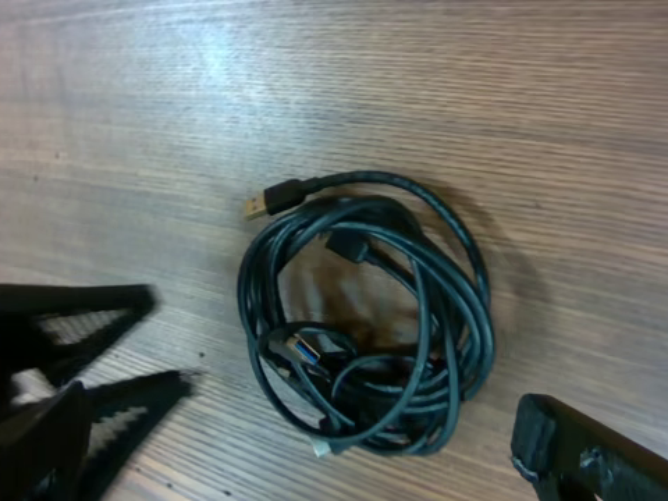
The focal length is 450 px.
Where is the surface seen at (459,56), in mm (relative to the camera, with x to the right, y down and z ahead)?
(56, -87, 205)

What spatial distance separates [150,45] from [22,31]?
0.11 metres

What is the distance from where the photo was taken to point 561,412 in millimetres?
86

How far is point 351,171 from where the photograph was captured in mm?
236

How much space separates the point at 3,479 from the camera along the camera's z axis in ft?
0.22

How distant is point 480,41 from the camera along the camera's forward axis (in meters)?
0.20

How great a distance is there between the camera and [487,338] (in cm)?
20.6

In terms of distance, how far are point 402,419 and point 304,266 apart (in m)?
0.10

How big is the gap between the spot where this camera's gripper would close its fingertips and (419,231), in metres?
0.14

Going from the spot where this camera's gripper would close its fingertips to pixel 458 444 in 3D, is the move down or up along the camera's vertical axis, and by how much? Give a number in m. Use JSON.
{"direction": "down", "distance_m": 0.072}

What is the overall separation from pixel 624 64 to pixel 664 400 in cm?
14.7

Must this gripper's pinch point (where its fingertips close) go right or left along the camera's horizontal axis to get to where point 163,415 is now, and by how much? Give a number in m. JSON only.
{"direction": "left", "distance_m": 0.065}

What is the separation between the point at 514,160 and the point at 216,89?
6.44 inches

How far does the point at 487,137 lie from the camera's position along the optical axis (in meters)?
0.21

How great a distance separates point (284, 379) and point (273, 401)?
1.5 centimetres

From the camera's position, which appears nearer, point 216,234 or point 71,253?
point 216,234

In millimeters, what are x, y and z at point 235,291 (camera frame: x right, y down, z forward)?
(-62, 26, 282)

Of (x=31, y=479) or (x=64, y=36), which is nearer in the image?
(x=31, y=479)

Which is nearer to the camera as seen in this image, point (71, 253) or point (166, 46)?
point (166, 46)

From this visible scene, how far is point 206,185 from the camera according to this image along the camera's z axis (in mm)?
271

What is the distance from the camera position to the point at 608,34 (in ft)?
0.60

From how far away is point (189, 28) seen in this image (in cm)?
25.0

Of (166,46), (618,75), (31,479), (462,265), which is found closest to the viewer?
(31,479)

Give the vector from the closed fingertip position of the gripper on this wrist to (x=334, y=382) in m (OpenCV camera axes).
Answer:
(0.006, 0.036, 0.148)

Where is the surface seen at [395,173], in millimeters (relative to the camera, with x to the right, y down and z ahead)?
(31, -39, 228)

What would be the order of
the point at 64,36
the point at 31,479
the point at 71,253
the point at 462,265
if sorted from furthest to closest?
the point at 71,253 → the point at 64,36 → the point at 462,265 → the point at 31,479

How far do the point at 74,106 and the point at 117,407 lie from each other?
22.4 cm
